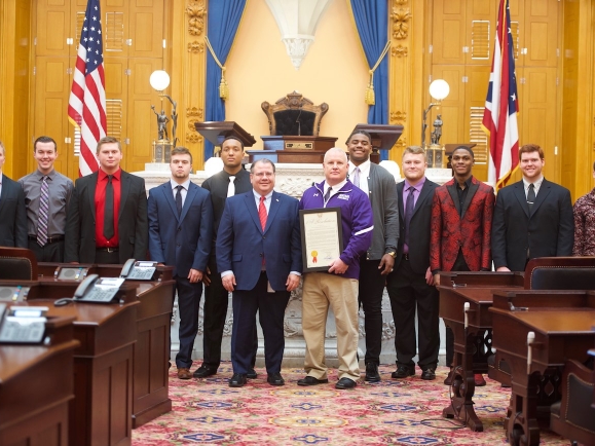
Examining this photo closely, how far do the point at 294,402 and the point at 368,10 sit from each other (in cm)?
833

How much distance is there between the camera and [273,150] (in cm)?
749

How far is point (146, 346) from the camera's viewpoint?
4.64 m

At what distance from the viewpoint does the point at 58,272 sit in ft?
15.8

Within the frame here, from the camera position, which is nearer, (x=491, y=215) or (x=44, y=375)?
(x=44, y=375)

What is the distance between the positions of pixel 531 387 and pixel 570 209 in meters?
2.59

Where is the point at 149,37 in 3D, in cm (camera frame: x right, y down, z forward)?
(-220, -276, 1281)

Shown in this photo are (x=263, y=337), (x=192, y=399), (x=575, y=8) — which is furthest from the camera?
(x=575, y=8)

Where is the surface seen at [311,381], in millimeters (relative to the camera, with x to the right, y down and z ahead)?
(99, 1091, 5918)

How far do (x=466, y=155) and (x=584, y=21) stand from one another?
7.23 metres

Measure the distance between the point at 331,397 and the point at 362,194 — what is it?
138 cm

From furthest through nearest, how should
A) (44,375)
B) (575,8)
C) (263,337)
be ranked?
(575,8) → (263,337) → (44,375)

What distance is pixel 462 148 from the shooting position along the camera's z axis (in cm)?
608

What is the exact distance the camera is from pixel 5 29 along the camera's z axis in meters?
12.3

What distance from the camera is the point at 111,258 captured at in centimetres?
588

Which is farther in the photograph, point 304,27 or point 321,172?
point 304,27

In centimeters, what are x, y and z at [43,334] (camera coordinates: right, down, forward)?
(-80, 35, 272)

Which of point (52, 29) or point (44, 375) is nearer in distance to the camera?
point (44, 375)

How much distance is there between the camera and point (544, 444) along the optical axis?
4.26 m

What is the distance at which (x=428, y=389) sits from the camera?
5805mm

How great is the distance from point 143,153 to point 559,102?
622cm

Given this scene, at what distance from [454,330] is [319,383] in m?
1.42

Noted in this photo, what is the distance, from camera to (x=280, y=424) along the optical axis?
463 cm
